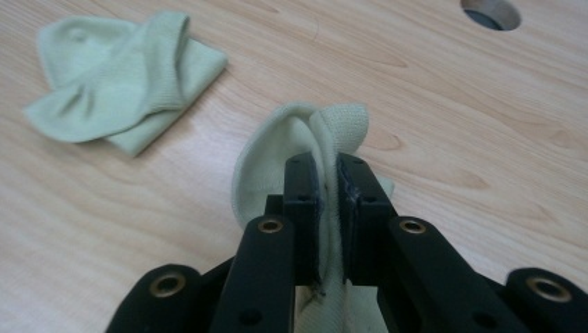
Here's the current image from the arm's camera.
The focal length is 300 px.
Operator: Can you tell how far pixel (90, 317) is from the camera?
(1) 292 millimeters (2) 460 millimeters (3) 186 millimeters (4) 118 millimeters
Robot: 4
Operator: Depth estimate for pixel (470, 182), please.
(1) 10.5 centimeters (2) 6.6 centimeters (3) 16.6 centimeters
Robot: 3
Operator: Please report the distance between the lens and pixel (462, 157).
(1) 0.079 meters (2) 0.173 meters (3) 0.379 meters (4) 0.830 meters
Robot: 2
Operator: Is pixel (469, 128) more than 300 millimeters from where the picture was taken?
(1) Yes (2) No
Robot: 2
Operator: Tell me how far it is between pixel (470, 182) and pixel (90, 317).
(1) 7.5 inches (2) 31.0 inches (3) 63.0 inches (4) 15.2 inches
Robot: 1
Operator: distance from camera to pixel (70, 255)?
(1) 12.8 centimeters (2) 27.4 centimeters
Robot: 1
